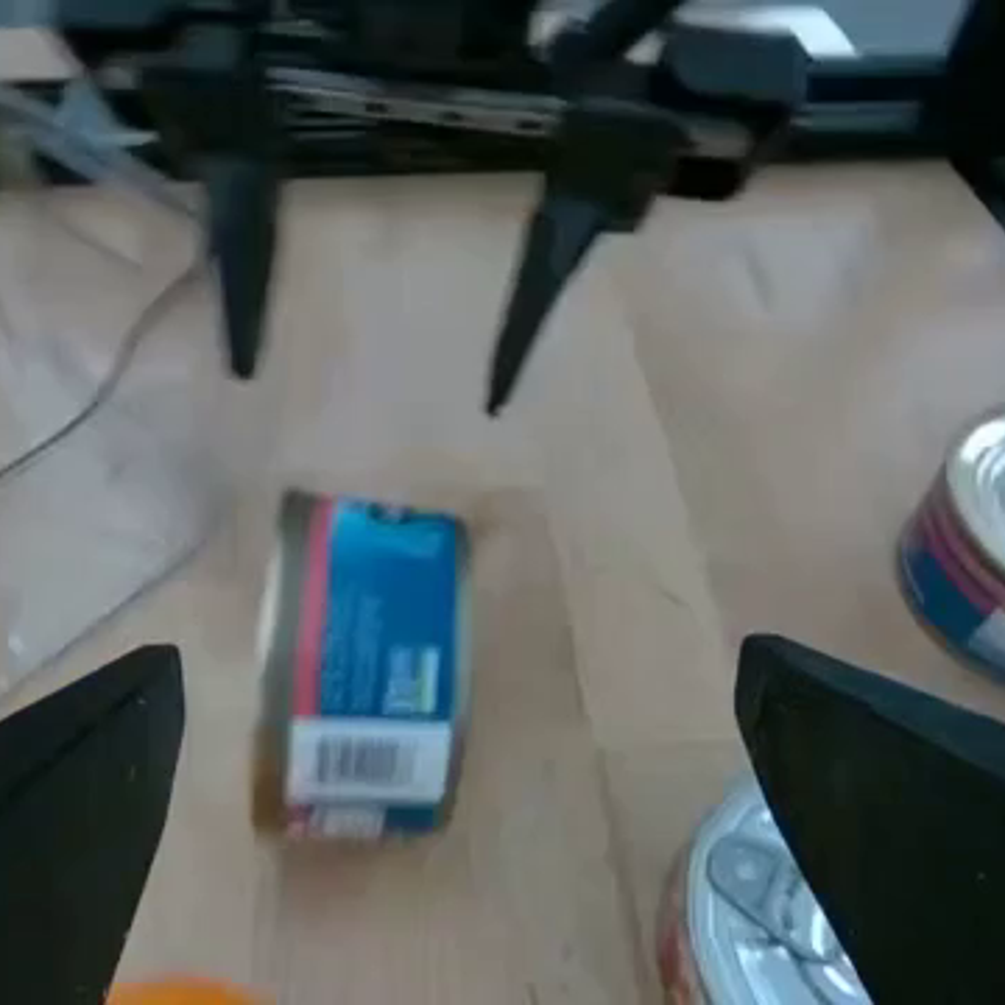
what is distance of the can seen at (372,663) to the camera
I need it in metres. Around 0.186 m.
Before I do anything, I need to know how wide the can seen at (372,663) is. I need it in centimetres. Roughly 4.1 cm.
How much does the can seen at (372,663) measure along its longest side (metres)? Roughly 0.074 m at its longest.
